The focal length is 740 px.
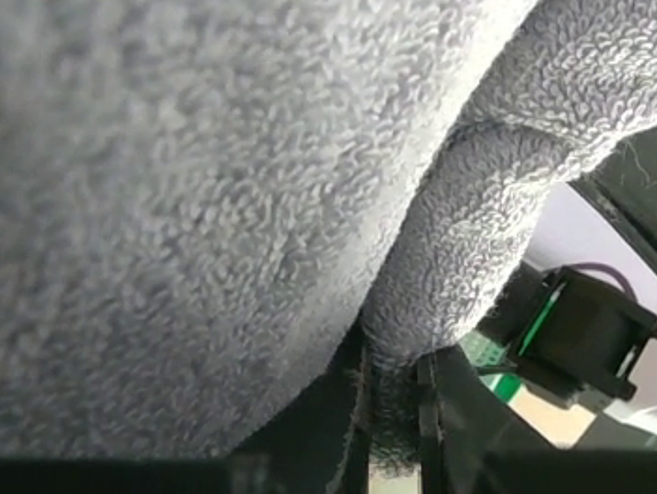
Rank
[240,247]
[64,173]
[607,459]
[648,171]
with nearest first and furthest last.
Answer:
[607,459], [64,173], [240,247], [648,171]

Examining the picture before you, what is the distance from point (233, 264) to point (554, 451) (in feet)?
0.166

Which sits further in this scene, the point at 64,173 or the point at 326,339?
the point at 326,339

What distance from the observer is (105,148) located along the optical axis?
0.193 feet

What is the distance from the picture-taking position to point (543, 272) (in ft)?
1.732

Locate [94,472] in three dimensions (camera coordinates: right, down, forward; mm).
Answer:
(-11, 10, 35)

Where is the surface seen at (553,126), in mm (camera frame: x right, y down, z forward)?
(33, -18, 106)

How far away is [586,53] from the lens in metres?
0.096

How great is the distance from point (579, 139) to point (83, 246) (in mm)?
72

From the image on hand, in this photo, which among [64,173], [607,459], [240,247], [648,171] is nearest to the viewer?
[607,459]

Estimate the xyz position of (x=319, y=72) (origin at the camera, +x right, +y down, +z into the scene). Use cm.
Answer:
(-0.1, -1.6, 6.9)

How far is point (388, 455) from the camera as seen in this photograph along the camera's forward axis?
0.116 meters

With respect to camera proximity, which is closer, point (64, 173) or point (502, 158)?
point (64, 173)

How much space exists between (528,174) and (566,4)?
0.091ft

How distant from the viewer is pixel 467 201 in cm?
11.5

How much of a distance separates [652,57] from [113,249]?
71mm

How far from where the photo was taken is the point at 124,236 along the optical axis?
66mm

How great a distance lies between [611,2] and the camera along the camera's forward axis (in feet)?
0.298

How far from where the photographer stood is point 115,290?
70 millimetres

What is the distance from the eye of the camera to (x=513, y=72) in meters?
0.102

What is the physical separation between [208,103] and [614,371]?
46.0cm
